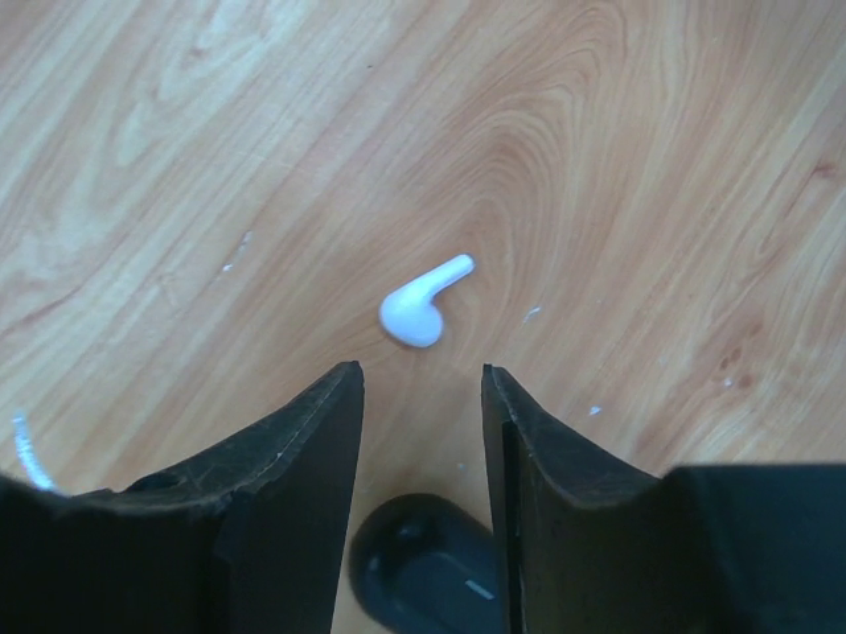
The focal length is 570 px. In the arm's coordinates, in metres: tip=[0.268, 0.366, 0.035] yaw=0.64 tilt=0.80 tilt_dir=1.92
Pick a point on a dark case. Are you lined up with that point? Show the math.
Dark case: at (424, 569)
Going straight down, the gripper lands at: (404, 366)
Error right in the image ≈ 0.000 m
Error up in the image ≈ -0.052 m
Image right, in the arm's axes = (cos(yaw), sin(yaw)) = (cos(0.64), sin(0.64)) = (0.802, 0.597)
Image up, in the arm's axes = (-sin(yaw), cos(yaw)) = (-0.597, 0.802)
Move = error right * image right + error up * image up = 0.000 * (0.802, 0.597) + (-0.052) * (-0.597, 0.802) = (0.031, -0.042) m
New position = tip + move = (0.268, 0.366) + (0.031, -0.042) = (0.299, 0.324) m
Distance to move = sqrt(0.031^2 + (-0.042)^2) = 0.052 m
Lined up (within 0.02 m)? 0.052 >= 0.02, so no
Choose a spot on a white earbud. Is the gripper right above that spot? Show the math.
White earbud: at (422, 305)
Going straight down, the gripper lands at: (404, 366)
Error right in the image ≈ 0.005 m
Error up in the image ≈ 0.019 m
Image right, in the arm's axes = (cos(yaw), sin(yaw)) = (cos(0.64), sin(0.64)) = (0.802, 0.597)
Image up, in the arm's axes = (-sin(yaw), cos(yaw)) = (-0.597, 0.802)
Move = error right * image right + error up * image up = 0.005 * (0.802, 0.597) + 0.019 * (-0.597, 0.802) = (-0.007, 0.018) m
New position = tip + move = (0.268, 0.366) + (-0.007, 0.018) = (0.261, 0.384) m
Distance to move = sqrt((-0.007)^2 + 0.018^2) = 0.019 m
Lined up (within 0.02 m)? 0.019 < 0.02, so yes
